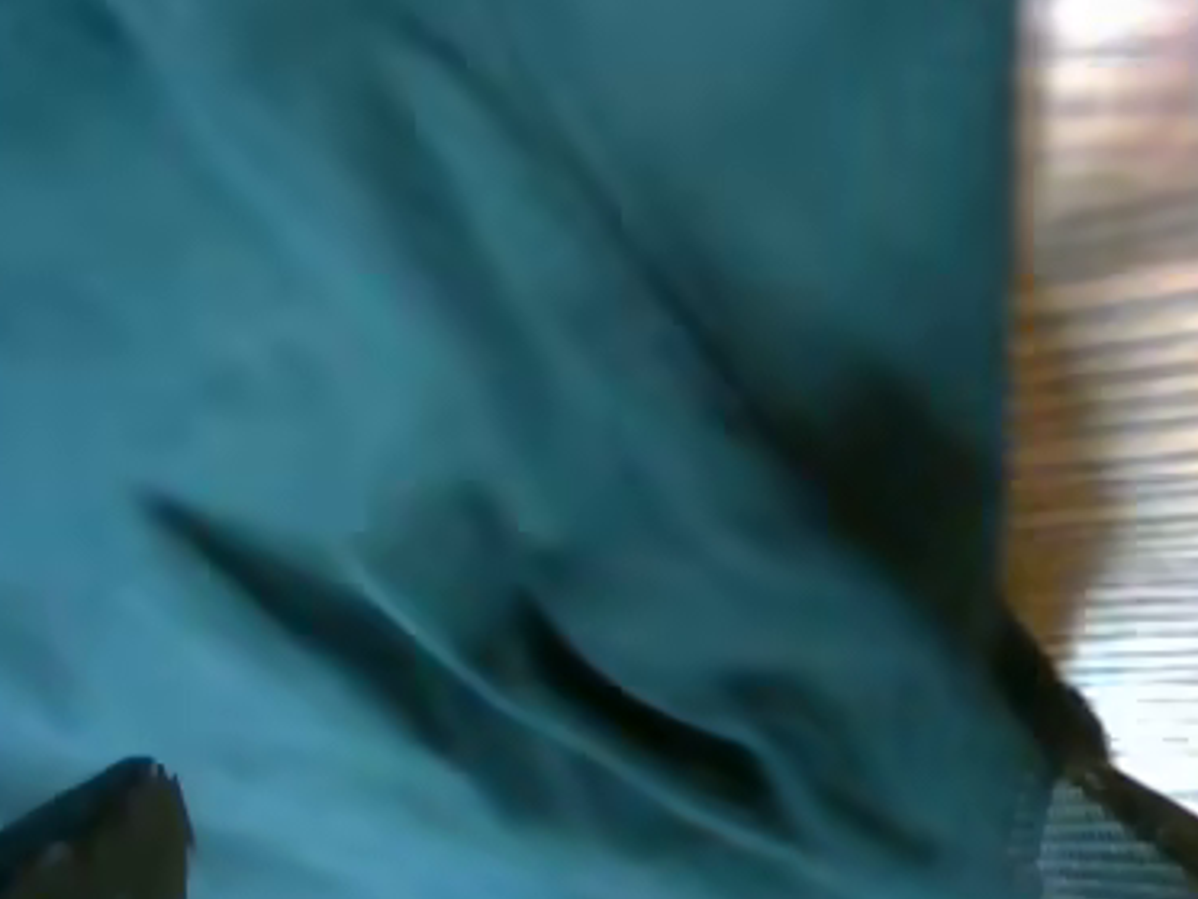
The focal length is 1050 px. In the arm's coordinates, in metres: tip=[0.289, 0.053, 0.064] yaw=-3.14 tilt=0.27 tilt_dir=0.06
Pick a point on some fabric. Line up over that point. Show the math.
Fabric: at (304, 262)
Where the gripper would land: (735, 483)
Gap right in the image: about -0.067 m
Gap up in the image: about 0.028 m
Image right, in the arm's axes = (cos(yaw), sin(yaw)) = (cos(-3.14), sin(-3.14)) = (-1.000, -0.002)
Image up, in the arm's axes = (-sin(yaw), cos(yaw)) = (0.002, -1.000)
Move = gap right * image right + gap up * image up = -0.067 * (-1.000, -0.002) + 0.028 * (0.002, -1.000) = (0.067, -0.028) m
Goal = tip + move = (0.289, 0.053) + (0.067, -0.028) = (0.356, 0.025) m
Length of the move = sqrt(0.067^2 + (-0.028)^2) = 0.073 m
Lined up before moving (within 0.02 m)? 0.073 >= 0.02, so no
